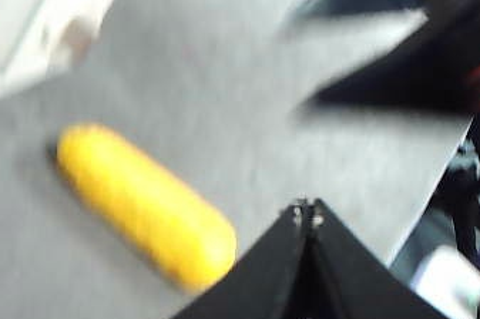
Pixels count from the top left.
Tool tip moves 100 mm along its heading. Still short of the corn at (x=147, y=207) afterwards?
(a) No (b) Yes
Answer: b
How far is the corn at (x=147, y=207) displaced sideways from the gripper fingers?
(a) 100 mm right (b) 100 mm left
Answer: b
